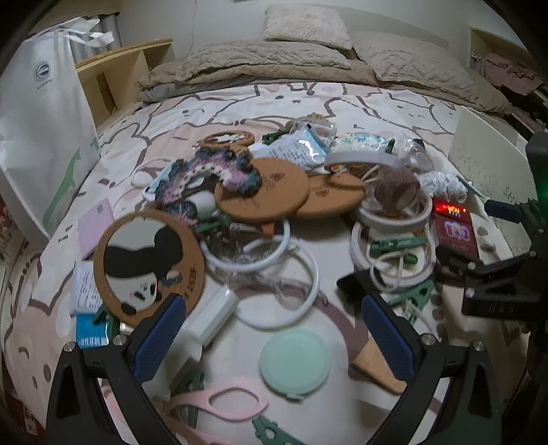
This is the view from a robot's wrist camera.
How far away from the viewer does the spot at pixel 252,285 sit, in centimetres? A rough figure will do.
17
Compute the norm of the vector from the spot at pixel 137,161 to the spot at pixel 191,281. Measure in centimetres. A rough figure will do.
31
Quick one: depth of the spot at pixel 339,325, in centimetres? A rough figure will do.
14
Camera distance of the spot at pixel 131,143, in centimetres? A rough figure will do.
39
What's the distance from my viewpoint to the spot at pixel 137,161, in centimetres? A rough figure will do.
32
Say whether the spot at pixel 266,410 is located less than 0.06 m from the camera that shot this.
No
